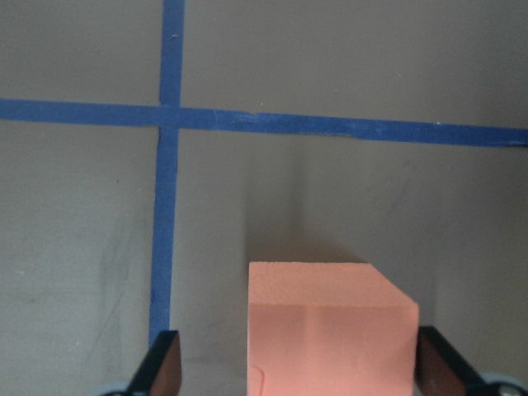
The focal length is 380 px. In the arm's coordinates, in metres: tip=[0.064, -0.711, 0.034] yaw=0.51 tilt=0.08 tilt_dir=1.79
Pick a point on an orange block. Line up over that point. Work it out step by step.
Orange block: at (332, 329)
Spot straight below the gripper: (294, 338)
Gap right in the picture ≈ 0.010 m
Gap up in the picture ≈ 0.014 m
Picture right, in the arm's axes = (cos(yaw), sin(yaw)) = (cos(0.51), sin(0.51)) = (0.873, 0.488)
Picture up, in the arm's axes = (-sin(yaw), cos(yaw)) = (-0.488, 0.873)
Move = gap right · picture right + gap up · picture up = 0.010 · (0.873, 0.488) + 0.014 · (-0.488, 0.873) = (0.002, 0.017) m
New position = tip + move = (0.064, -0.711) + (0.002, 0.017) = (0.066, -0.694) m
Length of the move = √(0.002² + 0.017²) = 0.017 m
Lined up already (within 0.02 m)? 0.017 < 0.02, so yes
